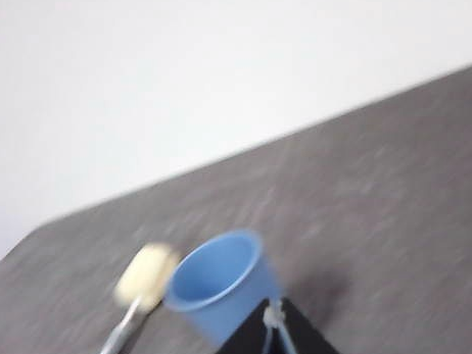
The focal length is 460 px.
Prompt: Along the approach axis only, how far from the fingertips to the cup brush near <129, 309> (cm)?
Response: I'd say 33.4 centimetres.

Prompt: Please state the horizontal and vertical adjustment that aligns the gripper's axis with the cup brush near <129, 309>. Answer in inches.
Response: Shift 6.5 inches to the left and 8.2 inches down.

